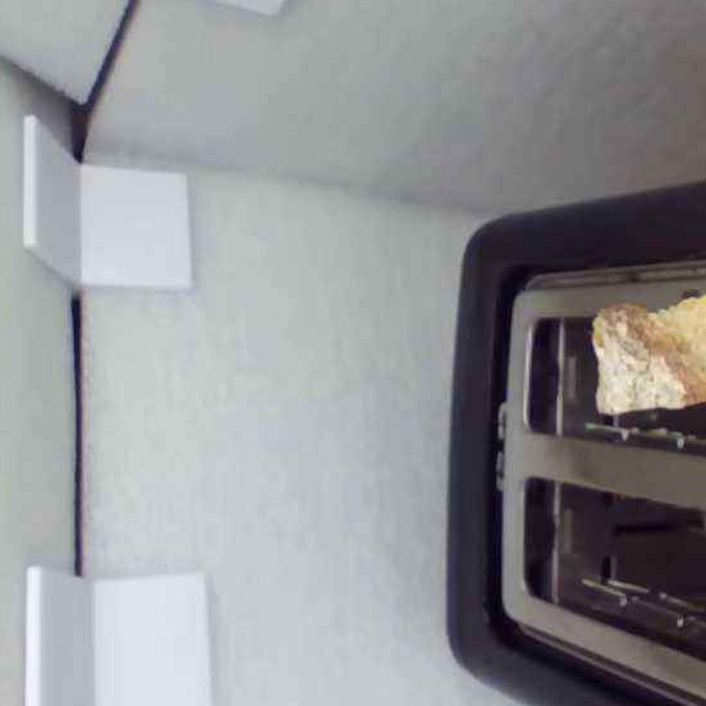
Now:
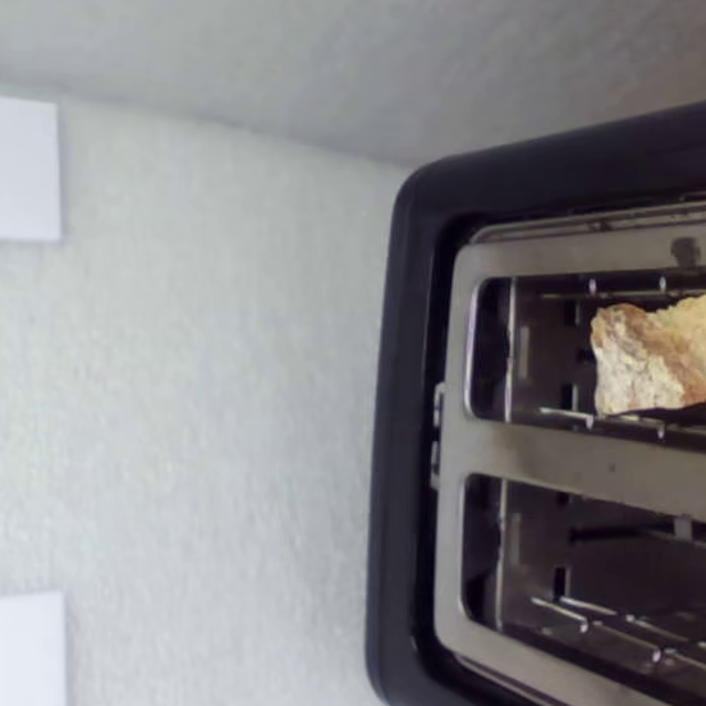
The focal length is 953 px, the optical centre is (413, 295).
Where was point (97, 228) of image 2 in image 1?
[220, 276]
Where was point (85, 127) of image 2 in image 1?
[209, 192]
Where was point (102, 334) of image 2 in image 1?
[227, 364]
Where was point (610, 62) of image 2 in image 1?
[649, 123]
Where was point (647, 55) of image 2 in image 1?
[681, 116]
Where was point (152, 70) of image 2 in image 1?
[262, 145]
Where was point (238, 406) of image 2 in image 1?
[335, 422]
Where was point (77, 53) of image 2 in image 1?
[203, 134]
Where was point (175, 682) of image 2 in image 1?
[292, 648]
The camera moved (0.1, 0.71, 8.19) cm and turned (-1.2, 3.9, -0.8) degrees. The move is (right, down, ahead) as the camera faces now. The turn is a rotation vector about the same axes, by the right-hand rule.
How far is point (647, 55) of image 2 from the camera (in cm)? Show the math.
Same point in image 1: (681, 116)
Lens distortion: small
Corrected for the turn = (681, 116) rotated by (1.2, -3.9, 0.8) degrees = (616, 102)
Disparity in y = 102 − 55 = 47 px
Pixels from centre = 102 − 295 = -193 px
Depth = (focal length × move down − pixels from centre × move ahead) ÷ disparity = (953 × 0.71 − (-193) × 8.19) ÷ 47 = (676.63 − (-1580.67)) ÷ 47 = 2257.3 ÷ 47 = 48.0 cm
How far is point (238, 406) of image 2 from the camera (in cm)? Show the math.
Same point in image 1: (335, 422)
Lens distortion: small
Corrected for the turn = (335, 422) rotated by (1.2, -3.9, 0.8) degrees = (268, 401)
Disparity in x = 268 − 238 = 30 px
Pixels from centre = 268 − 413 = -145 px
Depth = (focal length × move right − pixels from centre × move ahead) ÷ disparity = (953 × 0.1 − (-145) × 8.19) ÷ 30 = (95.3 − (-1187.55)) ÷ 30 = 1282.85 ÷ 30 = 42.8 cm
